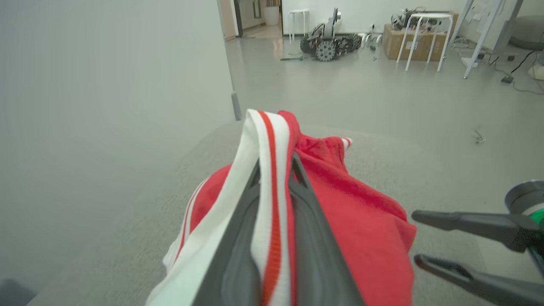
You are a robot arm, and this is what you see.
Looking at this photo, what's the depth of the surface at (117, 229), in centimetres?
about 28.7 centimetres

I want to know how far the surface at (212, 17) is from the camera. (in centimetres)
about 80.3 centimetres

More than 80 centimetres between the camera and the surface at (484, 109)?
yes

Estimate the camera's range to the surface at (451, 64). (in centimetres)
about 197.9 centimetres

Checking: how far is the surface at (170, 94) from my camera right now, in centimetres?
about 67.8 centimetres

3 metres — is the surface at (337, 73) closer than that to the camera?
yes

